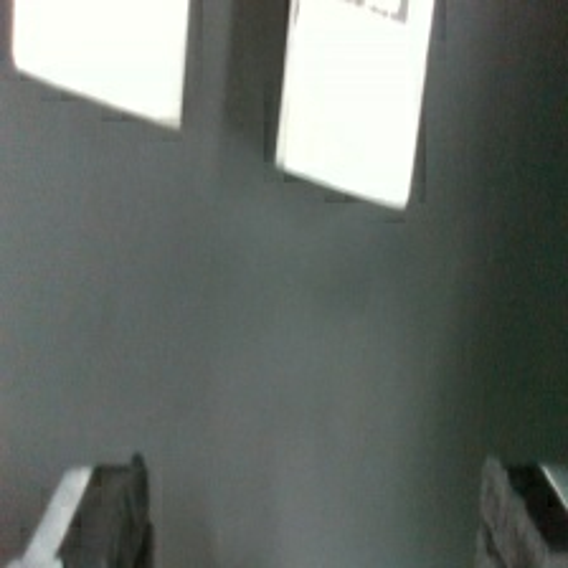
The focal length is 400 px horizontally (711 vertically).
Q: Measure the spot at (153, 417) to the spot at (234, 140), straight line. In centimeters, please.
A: approximately 5.3 centimeters
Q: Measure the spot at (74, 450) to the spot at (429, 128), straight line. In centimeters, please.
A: approximately 12.1 centimeters
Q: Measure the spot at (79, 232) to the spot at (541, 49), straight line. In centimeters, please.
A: approximately 14.2 centimeters
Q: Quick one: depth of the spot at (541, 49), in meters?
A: approximately 0.125 meters
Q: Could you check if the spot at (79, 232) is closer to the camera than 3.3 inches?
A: nope
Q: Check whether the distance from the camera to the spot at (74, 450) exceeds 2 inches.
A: yep
